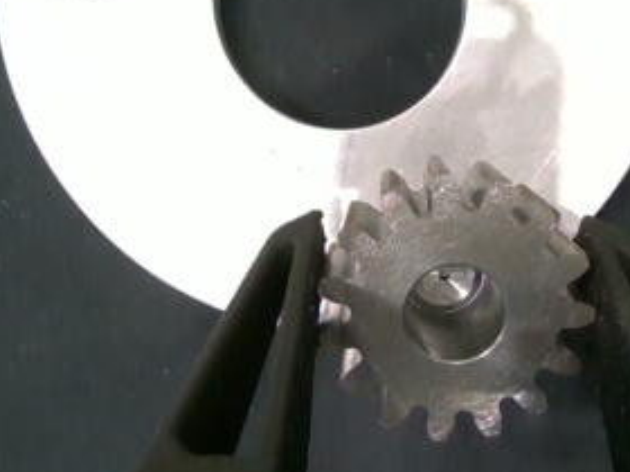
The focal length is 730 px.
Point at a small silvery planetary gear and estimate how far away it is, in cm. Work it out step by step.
Pixel: (448, 351)
Opposite edges: (426, 174), (496, 432)
Apparent size = √((496 - 426)² + (432 - 174)²) = 267 px
Real size ≈ 4.0 cm
Depth = focal length · real size / apparent size = 730 · 4.0 / 267 = 10.9 cm
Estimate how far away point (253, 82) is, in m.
0.153
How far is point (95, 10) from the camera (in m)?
0.145
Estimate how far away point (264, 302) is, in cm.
9.9
